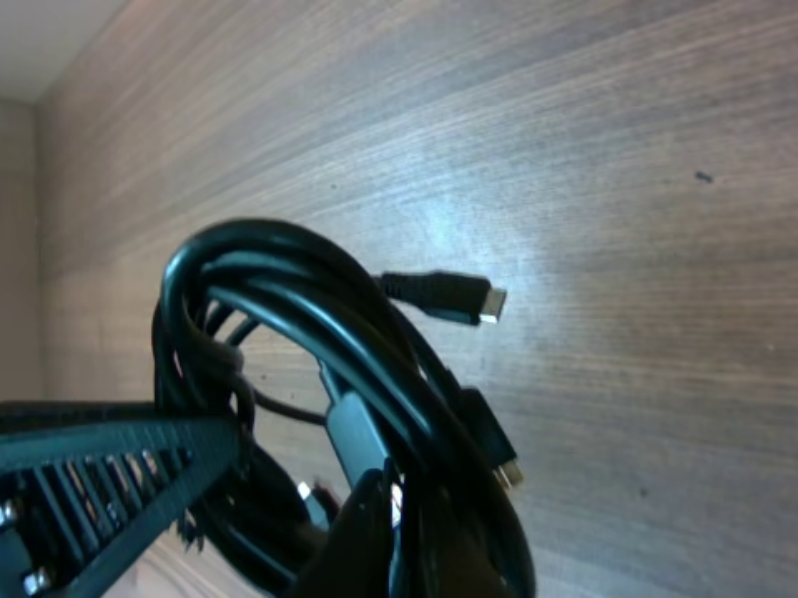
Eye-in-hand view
How much more forward travel do the fingers need to be level with the connector at column 458, row 298 (centimeters)? Leave out the unit.
7.9
Which way is the connector at column 458, row 298, left or right of the gripper jaws?
right
